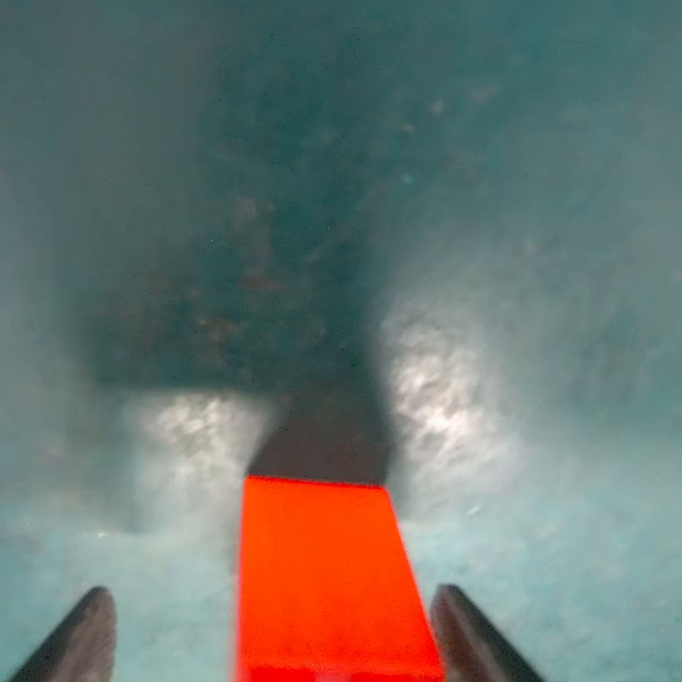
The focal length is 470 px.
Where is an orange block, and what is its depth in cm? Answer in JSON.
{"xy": [340, 671], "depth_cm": 6.7}
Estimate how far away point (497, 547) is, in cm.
10.8
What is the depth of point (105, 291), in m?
0.081
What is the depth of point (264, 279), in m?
0.080
